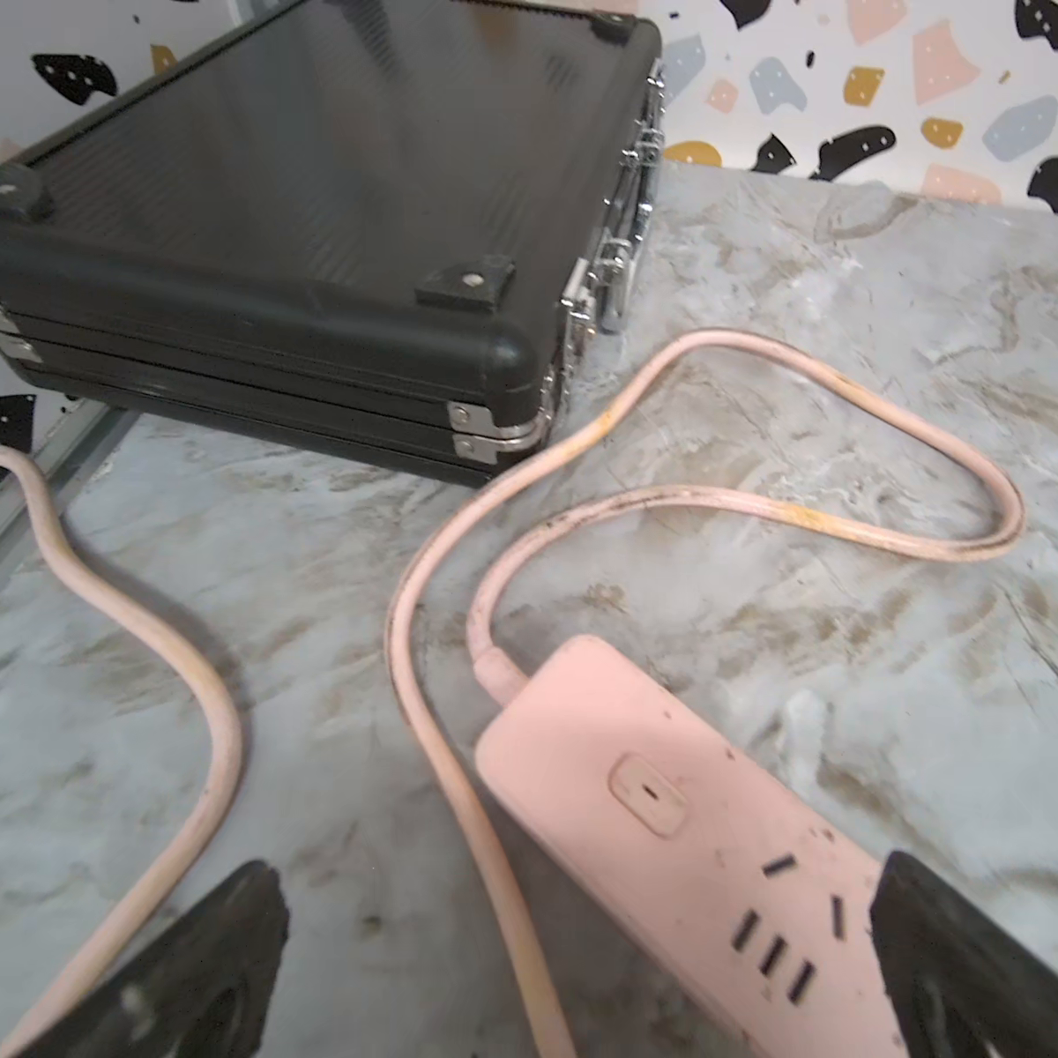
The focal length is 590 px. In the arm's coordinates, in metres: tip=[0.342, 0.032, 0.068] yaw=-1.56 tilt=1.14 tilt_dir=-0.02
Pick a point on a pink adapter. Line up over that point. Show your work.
Pink adapter: pixel (725, 875)
Where the gripper would land: (559, 940)
Gap right in the image ≈ 0.033 m
Gap up in the image ≈ 0.008 m
Image right, in the arm's axes = (cos(yaw), sin(yaw)) = (cos(-1.56), sin(-1.56)) = (0.011, -1.000)
Image up, in the arm's axes = (-sin(yaw), cos(yaw)) = (1.000, 0.011)
Move = gap right × image right + gap up × image up = 0.033 × (0.011, -1.000) + 0.008 × (1.000, 0.011) = (0.008, -0.033) m
Goal = tip + move = (0.342, 0.032) + (0.008, -0.033) = (0.350, -0.001) m
Length of the move = √(0.008² + (-0.033)²) = 0.034 m
Lined up already (within 0.02 m)? 0.034 ≥ 0.02, so no
